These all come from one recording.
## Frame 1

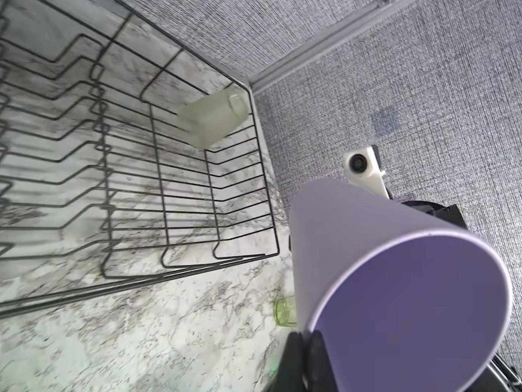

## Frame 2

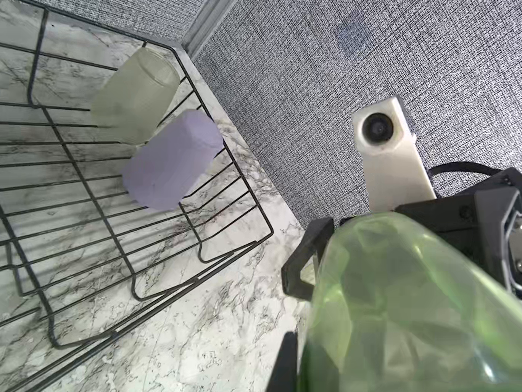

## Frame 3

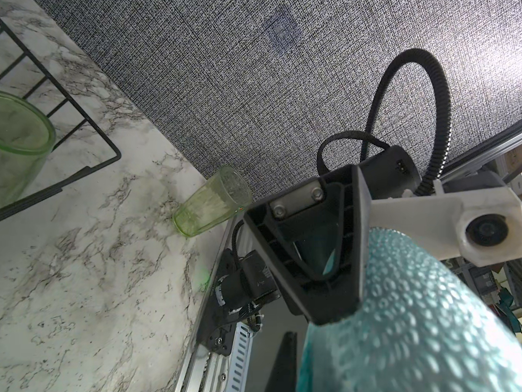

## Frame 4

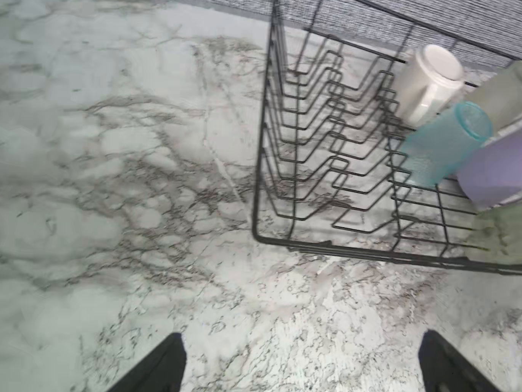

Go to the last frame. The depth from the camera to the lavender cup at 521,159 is 11 inches.
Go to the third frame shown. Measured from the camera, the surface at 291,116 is 25 inches away.
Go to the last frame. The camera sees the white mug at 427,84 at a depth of 13 inches.
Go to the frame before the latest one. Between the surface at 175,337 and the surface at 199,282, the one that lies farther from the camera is the surface at 199,282.
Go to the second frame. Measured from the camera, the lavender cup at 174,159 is 14 inches away.
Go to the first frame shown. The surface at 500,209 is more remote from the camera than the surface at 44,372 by 10 inches.
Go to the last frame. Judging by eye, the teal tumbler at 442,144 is 12 inches from the camera.
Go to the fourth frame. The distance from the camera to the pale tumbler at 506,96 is 13 inches.
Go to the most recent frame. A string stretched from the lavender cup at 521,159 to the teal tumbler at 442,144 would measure 4 inches.
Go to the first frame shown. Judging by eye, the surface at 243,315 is 21 inches from the camera.
